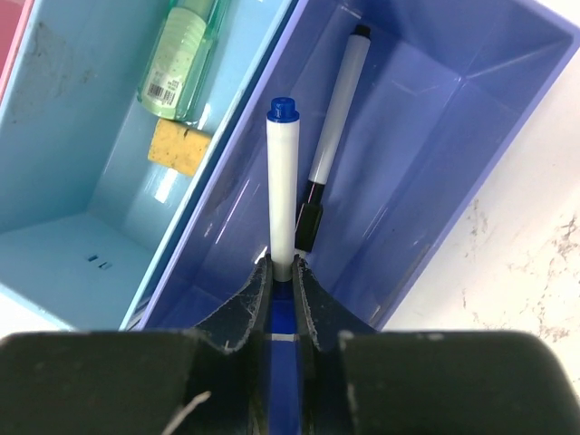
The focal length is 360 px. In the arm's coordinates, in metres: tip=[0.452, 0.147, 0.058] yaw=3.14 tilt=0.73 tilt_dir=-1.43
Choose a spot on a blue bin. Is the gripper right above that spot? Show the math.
Blue bin: at (458, 72)
Going straight down, the gripper lands at: (283, 267)
Error right in the image ≈ 0.076 m
Error up in the image ≈ 0.084 m
Image right, in the arm's axes = (cos(yaw), sin(yaw)) = (cos(3.14), sin(3.14)) = (-1.000, 0.002)
Image up, in the arm's axes = (-sin(yaw), cos(yaw)) = (-0.002, -1.000)
Move = error right × image right + error up × image up = 0.076 × (-1.000, 0.002) + 0.084 × (-0.002, -1.000) = (-0.076, -0.084) m
Target = tip + move = (0.452, 0.147) + (-0.076, -0.084) = (0.376, 0.063) m
Length of the move = √((-0.076)² + (-0.084)²) = 0.113 m
Lined up (within 0.02 m)? 0.113 ≥ 0.02, so no
